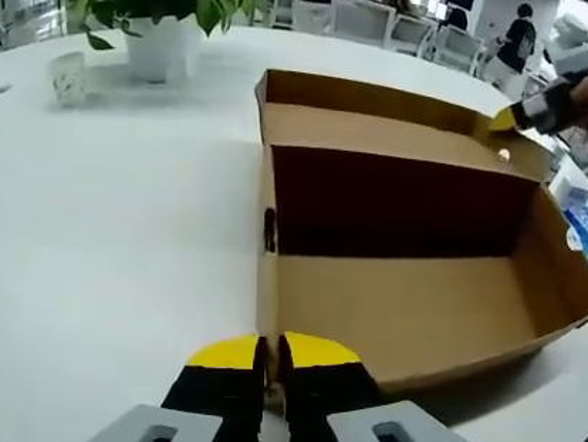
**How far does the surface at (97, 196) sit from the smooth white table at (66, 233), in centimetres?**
About 5.4 cm apart.

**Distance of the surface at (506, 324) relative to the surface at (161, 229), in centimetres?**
Around 32.4 cm, point to point.

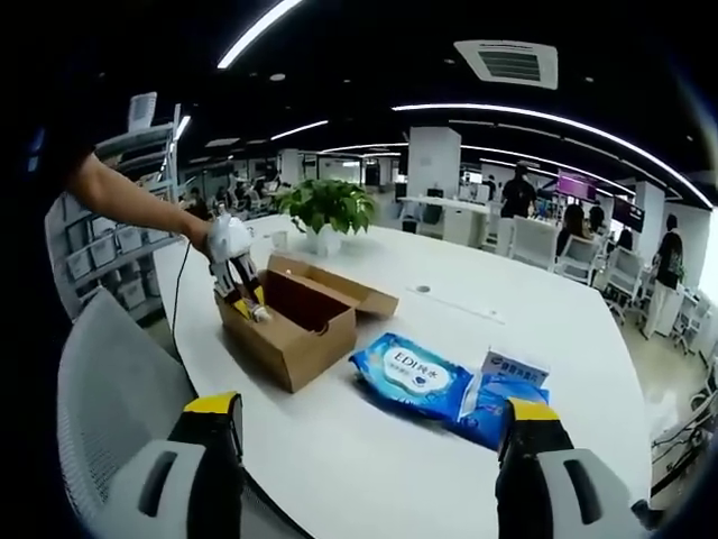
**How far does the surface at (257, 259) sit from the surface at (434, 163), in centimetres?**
About 553.1 cm apart.

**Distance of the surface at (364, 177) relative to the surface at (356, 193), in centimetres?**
Around 505.9 cm, point to point.

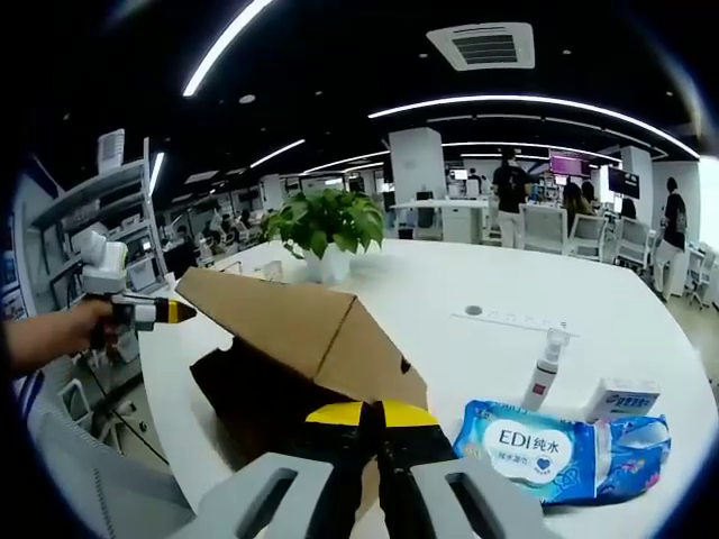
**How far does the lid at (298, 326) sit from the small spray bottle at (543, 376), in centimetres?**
About 26.1 cm apart.

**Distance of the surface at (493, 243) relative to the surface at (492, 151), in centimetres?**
Around 411.9 cm, point to point.

